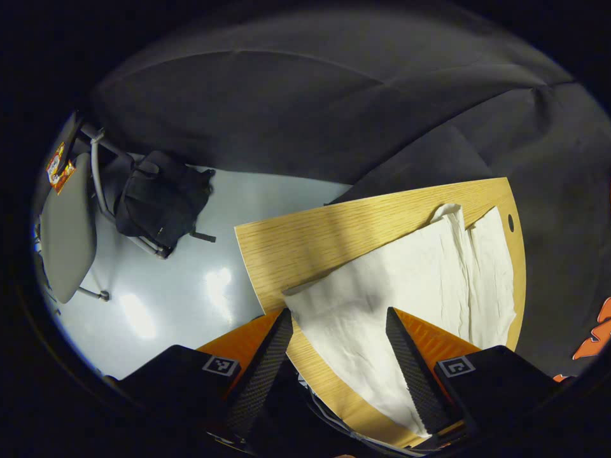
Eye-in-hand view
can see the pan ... NO
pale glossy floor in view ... YES
